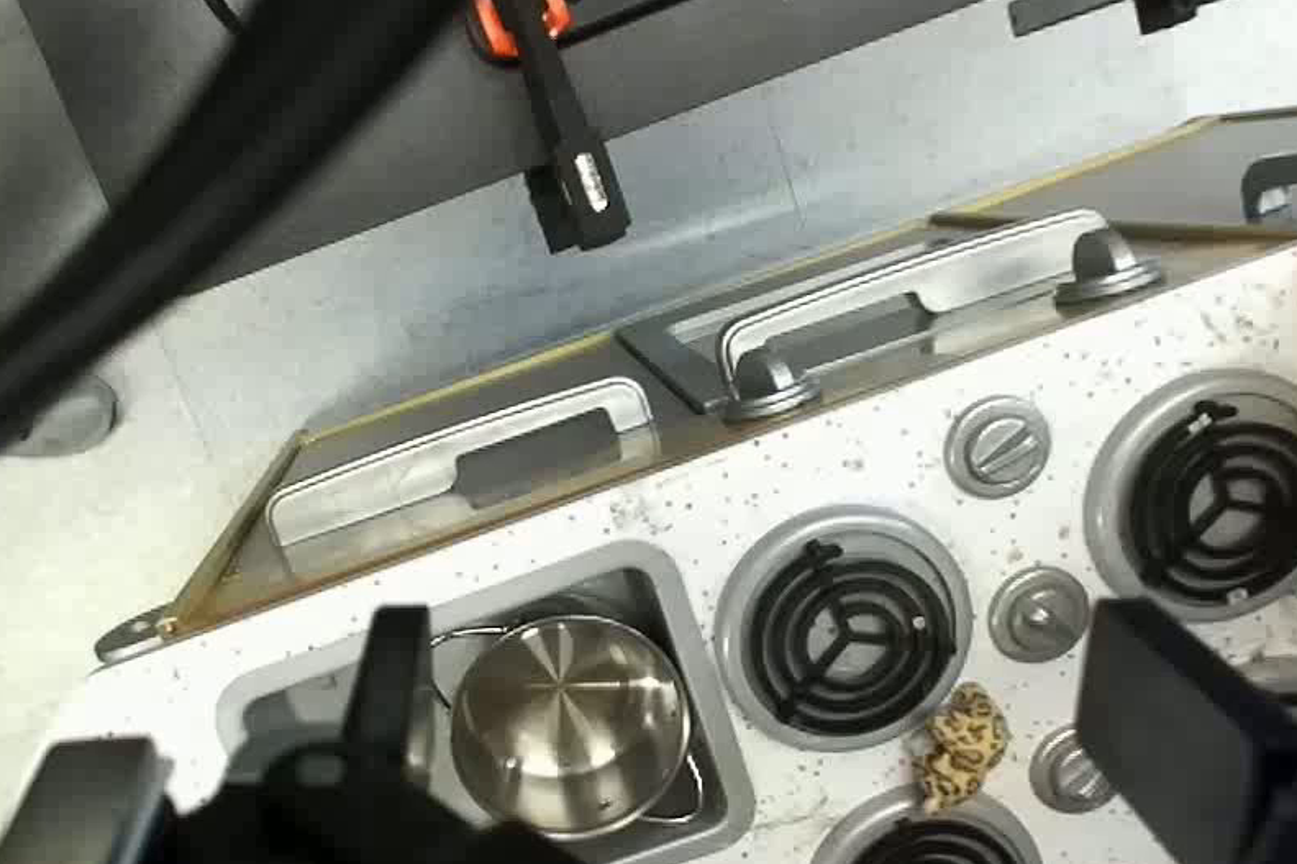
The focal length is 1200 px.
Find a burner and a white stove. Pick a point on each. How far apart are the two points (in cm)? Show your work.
Burner: at (845, 615), depth ~ 62.9 cm
White stove: at (904, 512), depth ~ 62.6 cm
Gap in the image plane ~ 6.2 cm
Depth gap = 62.9 - 62.6 = 0.3 cm
Total distance = sqrt(gap in the image plane**2 + depth gap**2) = sqrt(6.2**2 + 0.3**2) = 6.2 cm
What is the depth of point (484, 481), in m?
0.741
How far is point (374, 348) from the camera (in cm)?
118.3
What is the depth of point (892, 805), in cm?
66.5
